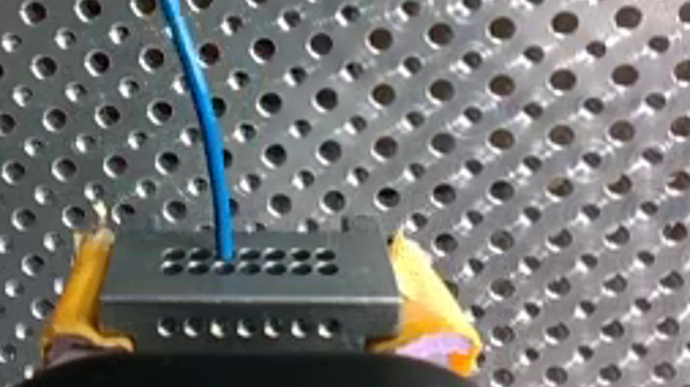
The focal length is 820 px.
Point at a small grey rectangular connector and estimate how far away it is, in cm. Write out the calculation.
Pixel: (304, 292)
Endpoints: (100, 296), (395, 282)
Size in pixels = √((395 - 100)² + (296 - 282)²) = 295 px
Real size ≈ 4.0 cm
Depth = focal length × real size / size in pixels = 820 × 4.0 / 295 = 11.1 cm
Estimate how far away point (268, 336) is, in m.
0.111
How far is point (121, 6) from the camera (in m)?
0.286
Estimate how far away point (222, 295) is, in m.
0.109
